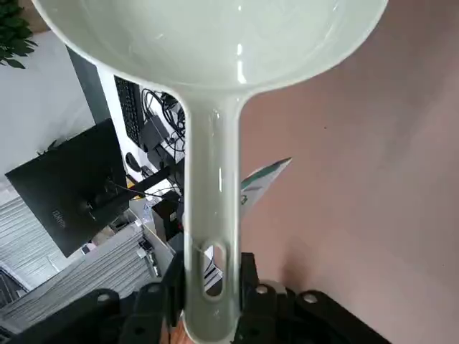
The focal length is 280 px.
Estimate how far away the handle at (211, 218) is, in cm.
14.5
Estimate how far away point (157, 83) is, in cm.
16.3
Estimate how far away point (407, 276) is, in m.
0.537
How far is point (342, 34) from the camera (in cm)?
17.1
